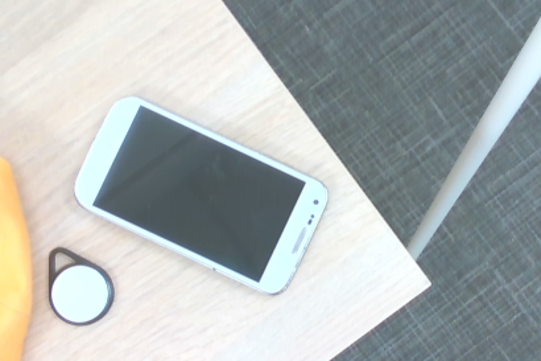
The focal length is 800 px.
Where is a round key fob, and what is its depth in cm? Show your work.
Position in the image: (79, 291)
Edges: (81, 257), (81, 325)
Span in pixels = 325 - 257 = 68 px
Physical span ≈ 3.8 cm
Distance = focal length · physical span / span in pixels = 800 · 3.8 / 68 = 44.7 cm
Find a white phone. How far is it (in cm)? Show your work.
Position in the image: (199, 196)
Edges: (91, 144), (308, 244)
Span in pixels = √((308 - 91)² + (244 - 144)²) = 239 px
Physical span ≈ 13.3 cm
Distance = focal length · physical span / span in pixels = 800 · 13.3 / 239 = 44.5 cm
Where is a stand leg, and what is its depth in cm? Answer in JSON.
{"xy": [528, 81], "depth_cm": 58.0}
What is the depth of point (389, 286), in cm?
44.7
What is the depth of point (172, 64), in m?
0.449
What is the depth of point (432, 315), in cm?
121.8
